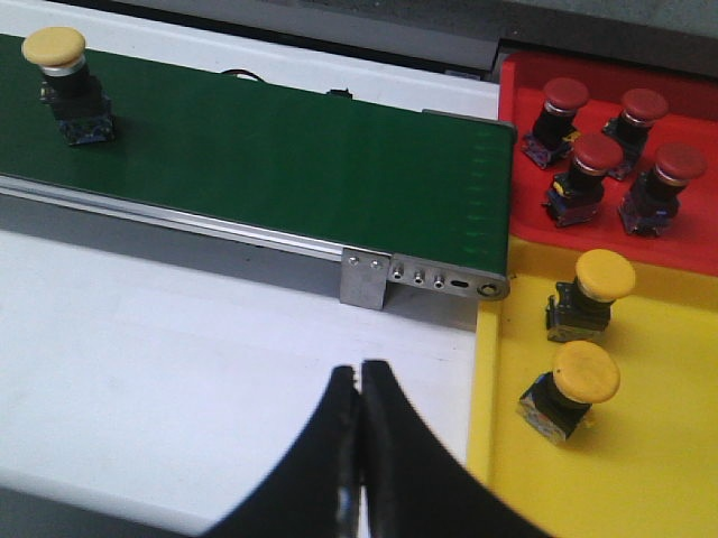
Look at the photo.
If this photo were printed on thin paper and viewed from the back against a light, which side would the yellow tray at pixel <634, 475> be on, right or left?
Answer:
Left.
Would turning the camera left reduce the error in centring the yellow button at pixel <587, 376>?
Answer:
No.
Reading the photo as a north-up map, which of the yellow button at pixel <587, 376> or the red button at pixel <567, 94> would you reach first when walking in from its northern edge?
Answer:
The red button.
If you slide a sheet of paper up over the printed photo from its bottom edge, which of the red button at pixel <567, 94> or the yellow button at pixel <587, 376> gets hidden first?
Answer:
The yellow button.
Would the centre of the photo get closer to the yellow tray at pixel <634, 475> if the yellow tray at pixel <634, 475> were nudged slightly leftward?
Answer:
Yes.
